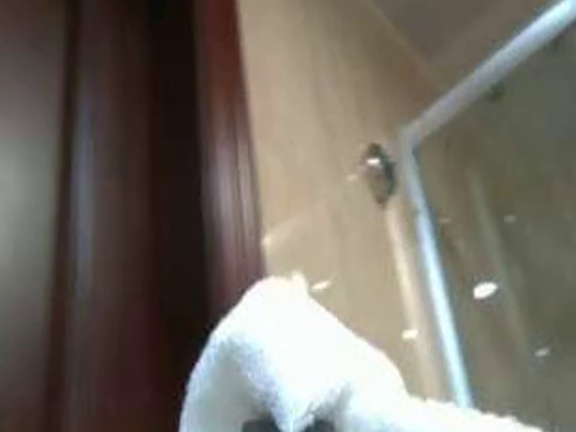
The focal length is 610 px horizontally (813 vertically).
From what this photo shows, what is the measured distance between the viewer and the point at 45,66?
74.2cm

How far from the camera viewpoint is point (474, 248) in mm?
1238

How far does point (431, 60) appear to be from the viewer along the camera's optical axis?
171.9cm

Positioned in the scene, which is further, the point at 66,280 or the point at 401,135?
the point at 401,135

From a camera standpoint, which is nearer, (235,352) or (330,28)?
(235,352)

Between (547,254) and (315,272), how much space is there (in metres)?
0.48

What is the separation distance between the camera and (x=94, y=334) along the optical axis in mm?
666

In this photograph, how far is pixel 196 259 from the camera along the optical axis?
75.6 cm

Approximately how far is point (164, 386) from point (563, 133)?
0.85 metres

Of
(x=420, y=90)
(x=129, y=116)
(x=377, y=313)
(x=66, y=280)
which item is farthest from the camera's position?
(x=420, y=90)

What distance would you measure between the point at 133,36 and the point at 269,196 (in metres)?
0.27

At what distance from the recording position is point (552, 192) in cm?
116.0

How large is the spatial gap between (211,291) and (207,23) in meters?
0.34

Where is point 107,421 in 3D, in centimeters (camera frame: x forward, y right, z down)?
(64.2, -19.5, 16.5)

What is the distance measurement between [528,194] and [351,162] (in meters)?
0.34

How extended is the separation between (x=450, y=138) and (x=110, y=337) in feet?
2.87

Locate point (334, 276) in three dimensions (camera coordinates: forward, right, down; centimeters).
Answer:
(96.5, 7.2, 7.1)

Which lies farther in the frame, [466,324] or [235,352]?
[466,324]

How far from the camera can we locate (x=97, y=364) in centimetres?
65.9

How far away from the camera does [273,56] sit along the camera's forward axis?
1.08 meters

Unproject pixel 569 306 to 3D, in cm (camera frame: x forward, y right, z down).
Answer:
(108.2, 48.7, 11.7)

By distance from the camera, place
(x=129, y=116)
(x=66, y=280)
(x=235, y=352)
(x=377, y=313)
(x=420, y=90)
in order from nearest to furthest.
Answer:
(x=235, y=352), (x=66, y=280), (x=129, y=116), (x=377, y=313), (x=420, y=90)

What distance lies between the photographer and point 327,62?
1.25 metres
